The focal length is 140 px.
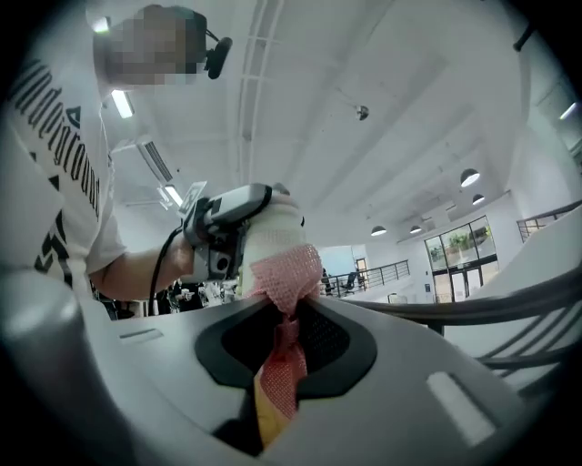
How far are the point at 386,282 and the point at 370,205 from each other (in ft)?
12.125

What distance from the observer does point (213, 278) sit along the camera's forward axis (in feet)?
0.538

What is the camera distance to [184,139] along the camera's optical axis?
6.159 feet

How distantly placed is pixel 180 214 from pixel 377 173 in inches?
178.69

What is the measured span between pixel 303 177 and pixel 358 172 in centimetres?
158.1

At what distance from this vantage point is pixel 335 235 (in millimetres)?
5393

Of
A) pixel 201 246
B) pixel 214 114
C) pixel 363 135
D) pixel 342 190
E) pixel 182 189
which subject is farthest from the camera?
pixel 342 190

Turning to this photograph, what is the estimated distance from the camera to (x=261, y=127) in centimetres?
211.6

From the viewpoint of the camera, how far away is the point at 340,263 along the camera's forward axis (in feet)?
19.637

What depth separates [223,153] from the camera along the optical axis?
2.419 meters

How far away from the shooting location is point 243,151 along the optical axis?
2.362 m

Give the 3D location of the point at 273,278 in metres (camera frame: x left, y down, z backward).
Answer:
(0.013, 0.037, -0.097)

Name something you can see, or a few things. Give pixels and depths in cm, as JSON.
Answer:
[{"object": "cloth", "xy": [284, 272], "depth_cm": 9.9}, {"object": "container", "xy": [270, 229], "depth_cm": 13.3}]

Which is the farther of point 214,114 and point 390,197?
point 390,197

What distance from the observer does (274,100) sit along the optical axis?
1.685 metres

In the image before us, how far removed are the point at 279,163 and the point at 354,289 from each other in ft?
19.235

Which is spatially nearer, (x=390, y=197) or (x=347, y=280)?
(x=390, y=197)

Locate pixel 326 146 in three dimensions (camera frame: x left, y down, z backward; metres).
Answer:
(-0.755, -1.754, -2.655)
